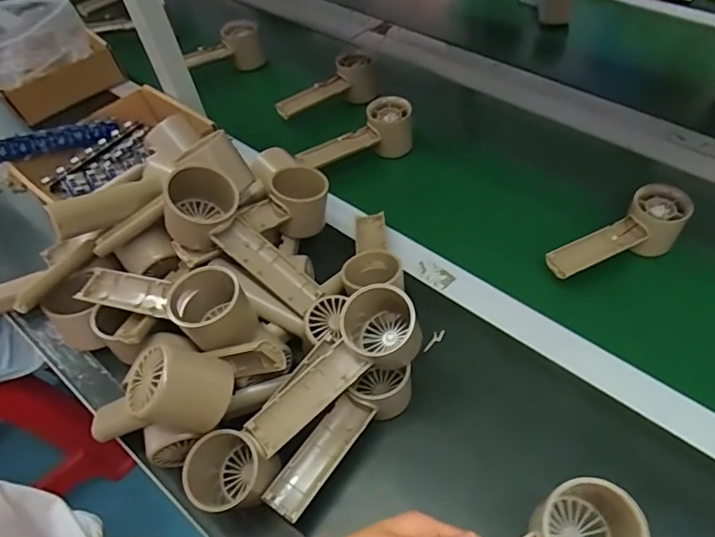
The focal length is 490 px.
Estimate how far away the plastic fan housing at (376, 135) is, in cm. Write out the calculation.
Edges: (296, 155), (412, 141)
True size ≈ 15.1 cm
Apparent size = √((412 - 296)² + (155 - 141)²) = 117 px
Depth = focal length · true size / apparent size = 490 · 15.1 / 117 = 63.2 cm
